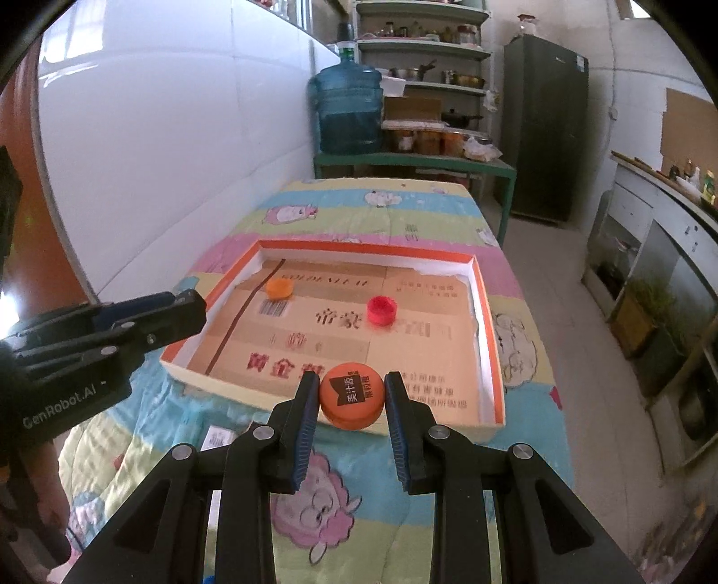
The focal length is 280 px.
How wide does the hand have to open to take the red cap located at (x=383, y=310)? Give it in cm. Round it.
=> ~3 cm
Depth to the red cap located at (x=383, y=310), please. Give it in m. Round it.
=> ~0.28 m
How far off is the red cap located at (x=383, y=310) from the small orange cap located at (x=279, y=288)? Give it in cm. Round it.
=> ~12 cm
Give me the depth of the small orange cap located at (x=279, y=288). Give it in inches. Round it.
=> ~12 in
